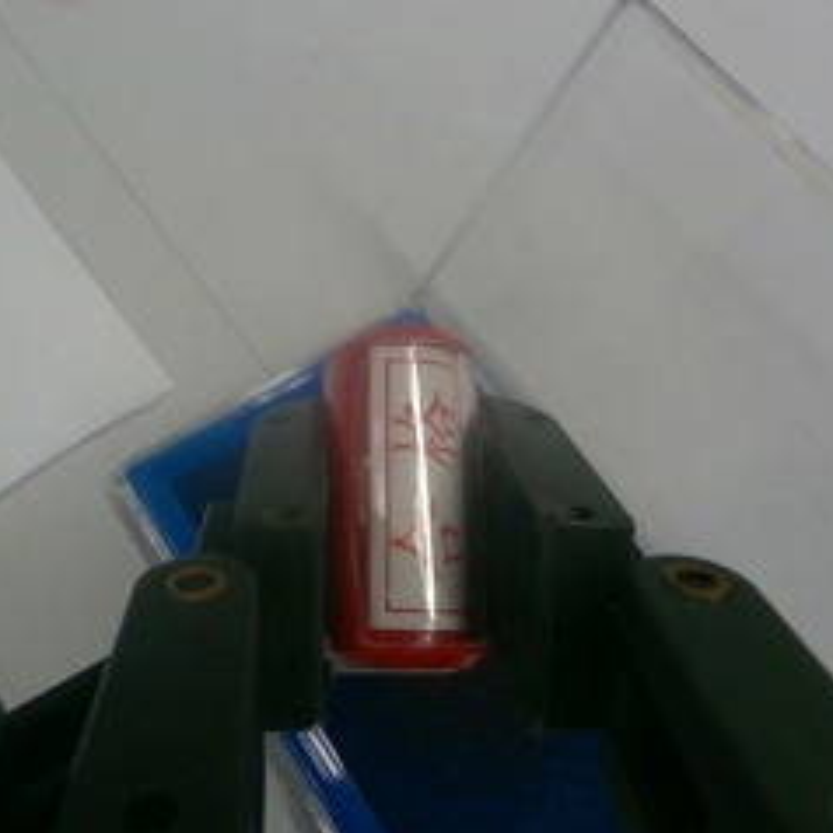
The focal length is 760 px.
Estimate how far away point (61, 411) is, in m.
0.191
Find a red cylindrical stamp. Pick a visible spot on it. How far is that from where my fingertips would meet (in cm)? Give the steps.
Where the fingertips would meet: pixel (390, 477), depth ≈ 11.2 cm
Red cylindrical stamp: pixel (400, 376), depth ≈ 9.7 cm
Ahead = object depth − fingertip depth = 9.7 − 11.2 = -1.5 cm
Right of the fingertips ≈ 0.0 cm
Down from the fingertips ≈ -1.4 cm
Straight-line distance = √(ahead² + right² + down²) = √((-1.5)² + 0.0² + (-1.4)²) = 2.1 cm
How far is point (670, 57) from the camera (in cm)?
14.5
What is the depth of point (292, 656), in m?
0.078
